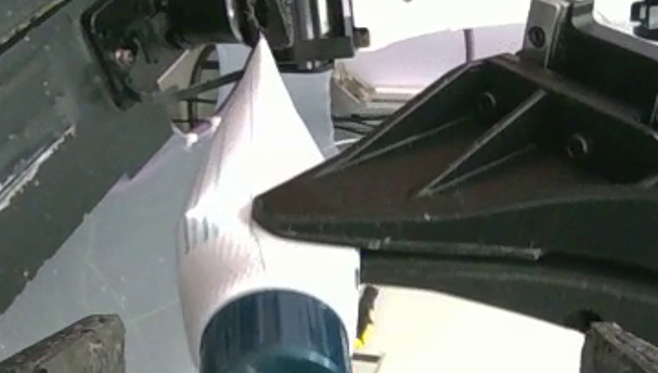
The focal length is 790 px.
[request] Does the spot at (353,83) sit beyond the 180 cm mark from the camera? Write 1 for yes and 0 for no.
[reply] 0
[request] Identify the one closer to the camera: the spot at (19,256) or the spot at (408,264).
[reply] Looks like the spot at (408,264).
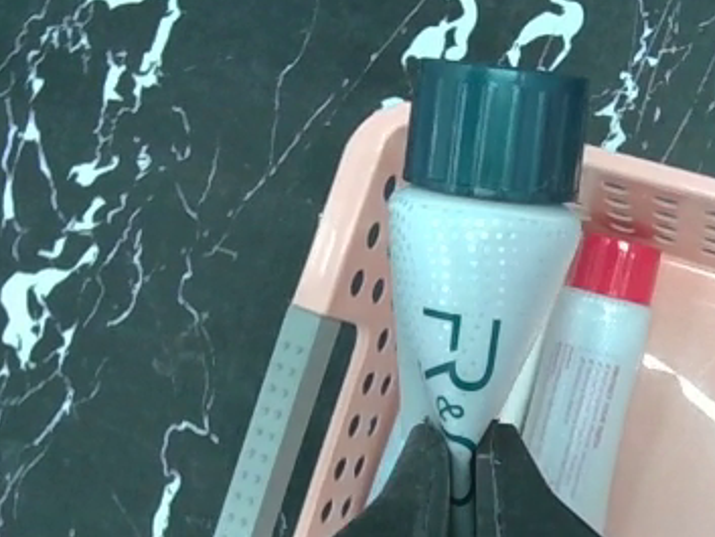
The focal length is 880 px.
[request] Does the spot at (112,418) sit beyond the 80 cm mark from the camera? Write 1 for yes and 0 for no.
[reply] 0
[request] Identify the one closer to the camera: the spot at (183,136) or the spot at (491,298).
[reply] Looks like the spot at (491,298).
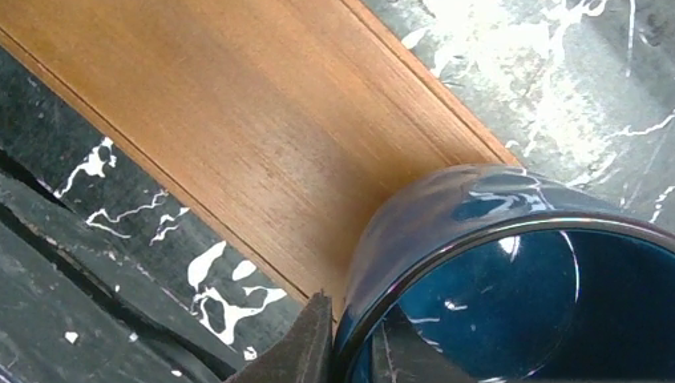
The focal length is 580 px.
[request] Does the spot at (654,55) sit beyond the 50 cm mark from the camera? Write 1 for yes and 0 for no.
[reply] 0
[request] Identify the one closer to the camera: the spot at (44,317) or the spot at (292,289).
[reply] Looks like the spot at (292,289).
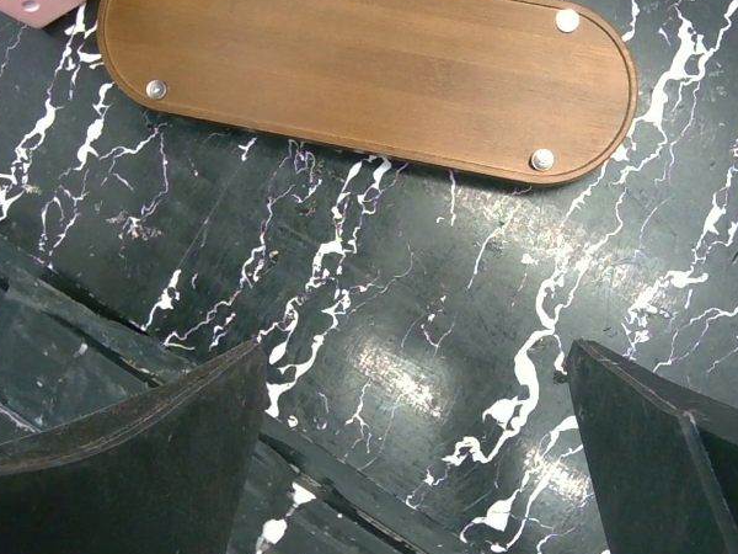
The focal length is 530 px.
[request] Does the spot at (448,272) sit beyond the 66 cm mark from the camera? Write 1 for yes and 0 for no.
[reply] 0
